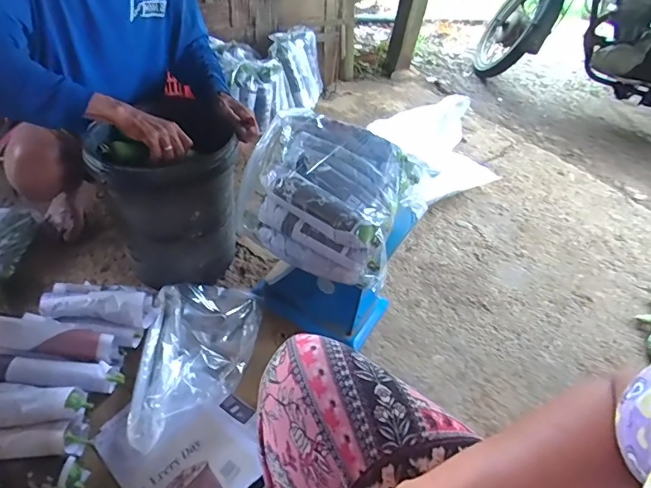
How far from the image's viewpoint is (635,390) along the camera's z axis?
34.5 cm

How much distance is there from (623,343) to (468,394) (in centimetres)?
45.2

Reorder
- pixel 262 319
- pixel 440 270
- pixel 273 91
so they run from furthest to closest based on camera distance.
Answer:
pixel 273 91
pixel 440 270
pixel 262 319

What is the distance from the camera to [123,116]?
777 millimetres

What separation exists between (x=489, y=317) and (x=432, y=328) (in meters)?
0.163

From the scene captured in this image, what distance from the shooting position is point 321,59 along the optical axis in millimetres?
1994

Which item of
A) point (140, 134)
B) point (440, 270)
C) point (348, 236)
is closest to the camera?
point (348, 236)

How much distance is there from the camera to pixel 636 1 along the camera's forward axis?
2179mm

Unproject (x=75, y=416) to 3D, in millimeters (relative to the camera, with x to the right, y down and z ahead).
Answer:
(-406, 280, 704)

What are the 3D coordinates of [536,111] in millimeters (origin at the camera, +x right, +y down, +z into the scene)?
(1170, -739, 2470)

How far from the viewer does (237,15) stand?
175.0cm

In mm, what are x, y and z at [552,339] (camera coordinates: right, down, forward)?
(540, 227, 1077)

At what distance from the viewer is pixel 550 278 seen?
1.239 meters

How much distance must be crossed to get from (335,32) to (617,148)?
5.043ft

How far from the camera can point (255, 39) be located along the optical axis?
1.846m

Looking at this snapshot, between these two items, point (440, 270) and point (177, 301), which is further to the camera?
point (440, 270)

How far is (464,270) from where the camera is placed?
1227 millimetres

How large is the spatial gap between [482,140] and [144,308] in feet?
5.243

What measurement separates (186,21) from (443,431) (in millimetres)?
1071

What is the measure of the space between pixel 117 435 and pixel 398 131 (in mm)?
1374

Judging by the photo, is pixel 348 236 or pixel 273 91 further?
pixel 273 91

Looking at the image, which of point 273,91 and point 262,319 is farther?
point 273,91

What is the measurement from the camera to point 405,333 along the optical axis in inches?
40.99
